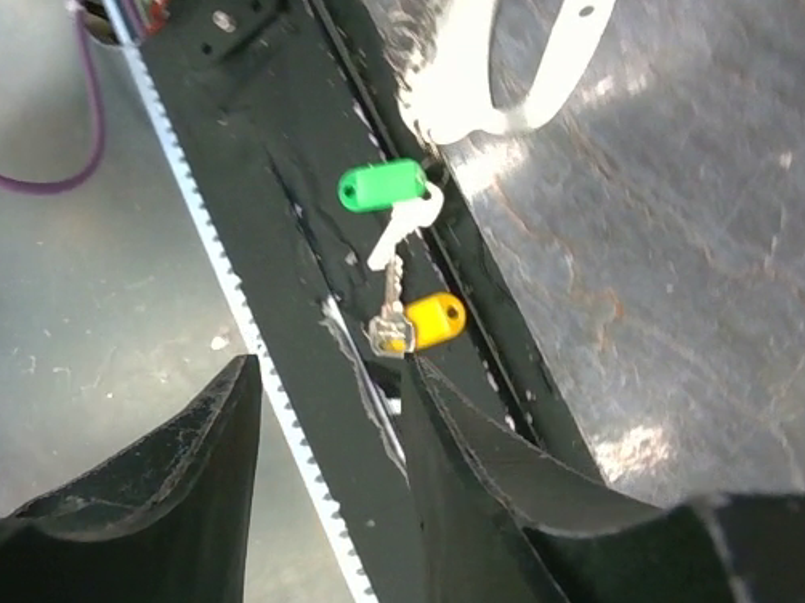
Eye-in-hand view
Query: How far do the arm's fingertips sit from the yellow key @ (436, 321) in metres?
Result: Straight-line range from the fingertips to the yellow key @ (436, 321): 0.204 metres.
